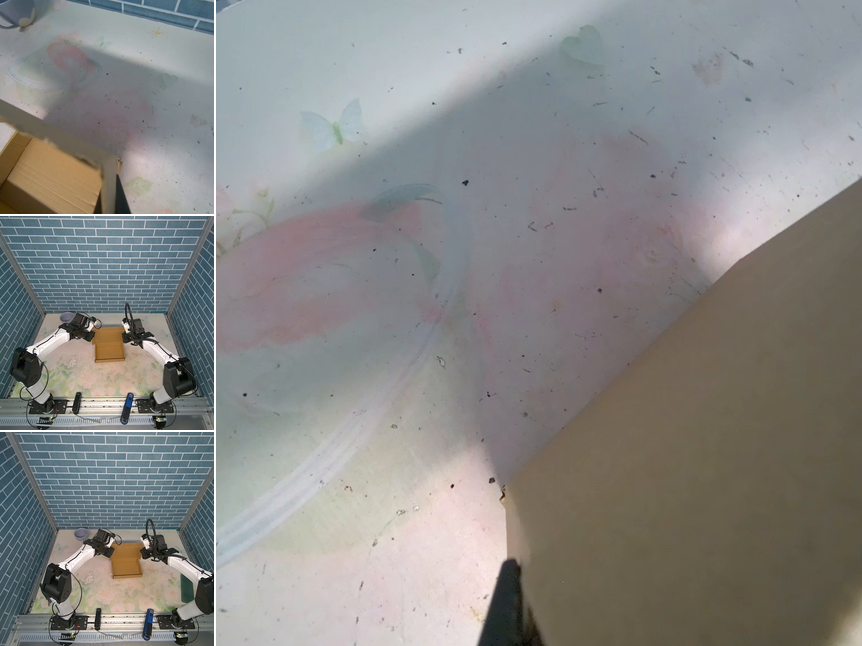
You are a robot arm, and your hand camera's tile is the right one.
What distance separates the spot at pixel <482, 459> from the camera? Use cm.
Roughly 23.6 cm
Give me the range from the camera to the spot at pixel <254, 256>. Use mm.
Roughly 244 mm
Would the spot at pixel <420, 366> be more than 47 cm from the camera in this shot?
No
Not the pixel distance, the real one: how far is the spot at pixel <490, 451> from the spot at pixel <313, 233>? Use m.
Roughly 0.180 m
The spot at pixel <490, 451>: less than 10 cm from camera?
No
